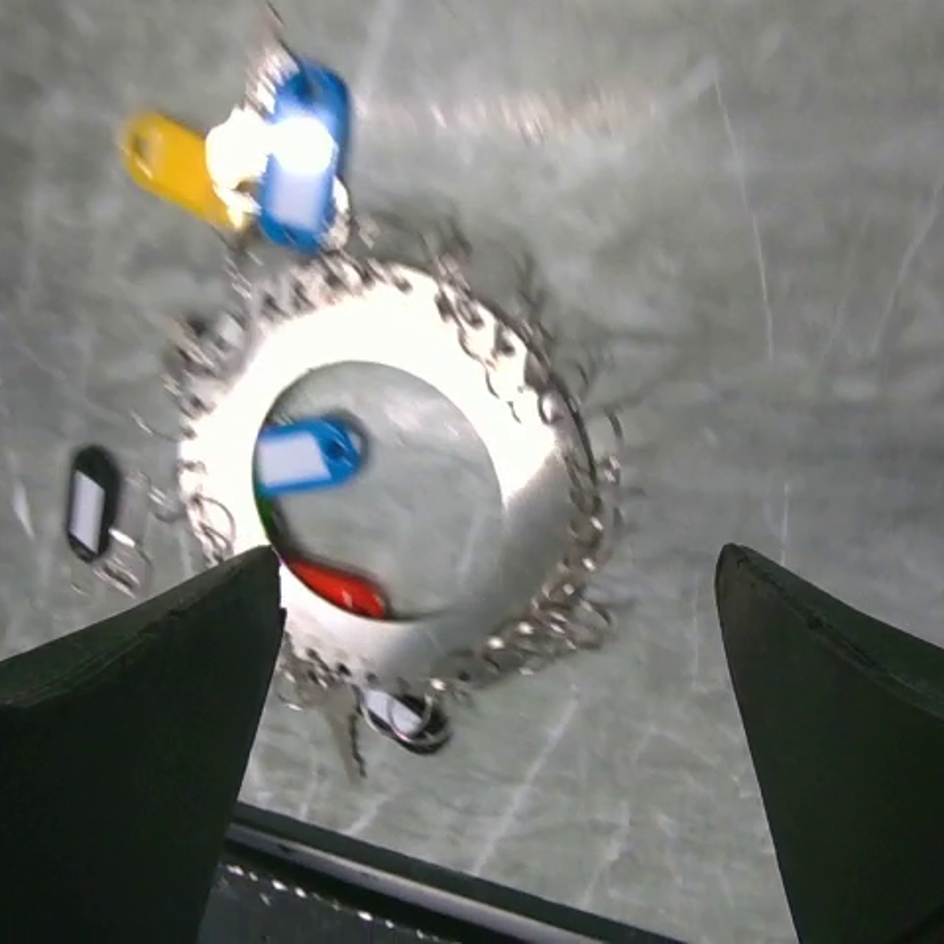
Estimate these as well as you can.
If this photo were mirrored side-to-side, on which side of centre would the blue key seen at <309, 122> be: left or right?
right
Which object has less sideways clearance from the picture's right border, the blue key seen at <309, 122> or the yellow-headed key seen at <166, 162>?
the blue key
